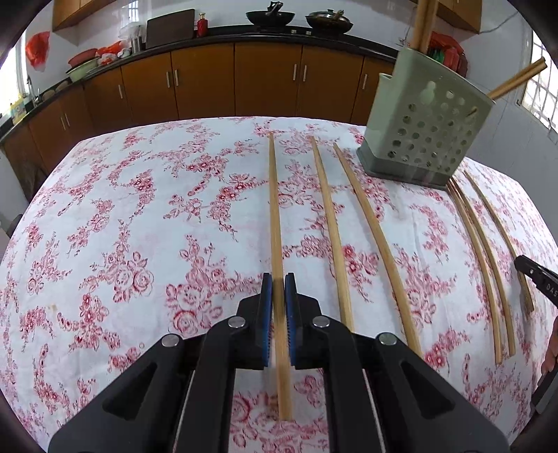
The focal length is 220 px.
| pixel x=172, y=68 to pixel x=122, y=295 depth separation | 0.780 m |
| pixel x=107, y=254 to pixel x=118, y=231 straight line | 0.023 m |
| pixel x=118, y=231 depth value | 0.143 m |
| farther from viewpoint pixel x=289, y=221 vs pixel x=240, y=148 | Pixel x=240, y=148 |
| sensor-to-pixel x=159, y=240 distance | 0.142 m |
| pixel x=107, y=254 distance from lens | 0.129 m |
| distance pixel x=289, y=221 to pixel x=172, y=68 | 1.332 m |
